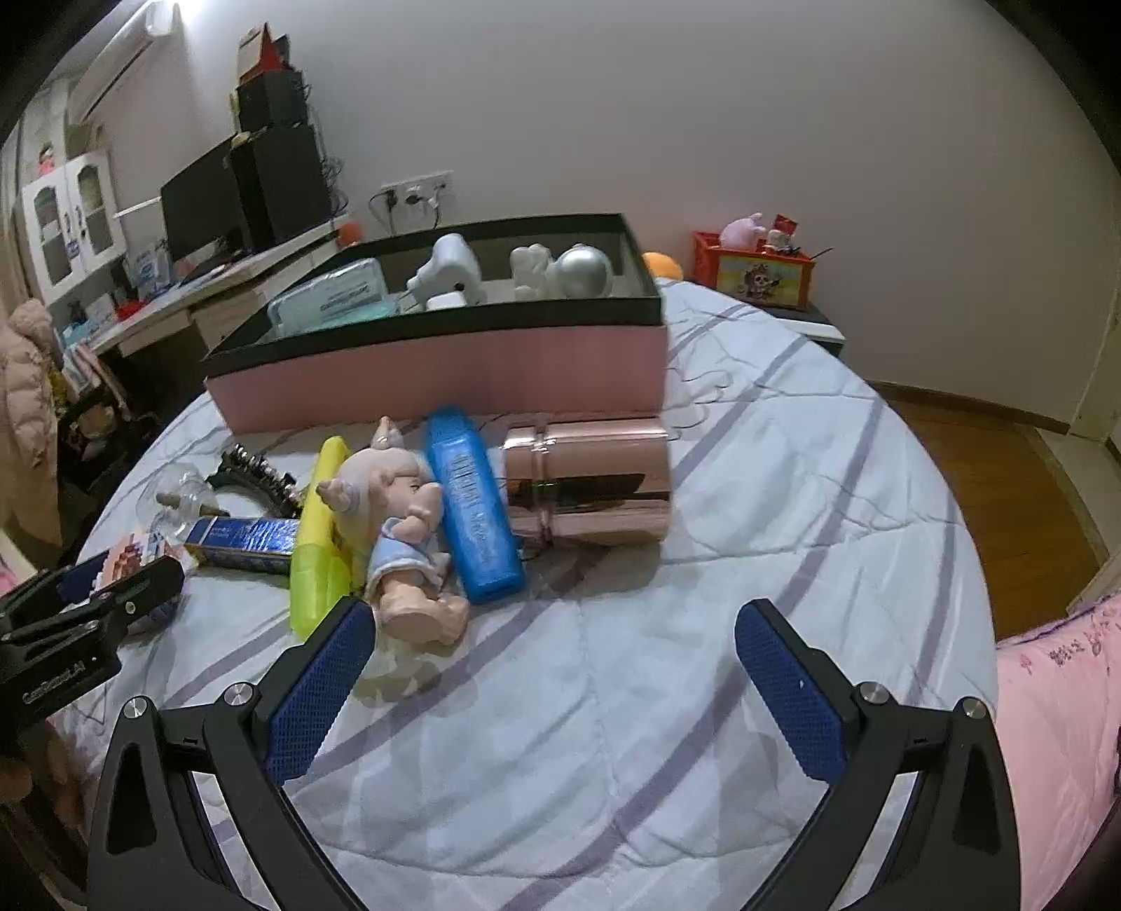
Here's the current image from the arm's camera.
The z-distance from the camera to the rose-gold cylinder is 0.13 m.
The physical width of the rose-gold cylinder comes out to 0.05 m.
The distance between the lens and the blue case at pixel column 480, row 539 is 0.15 m.
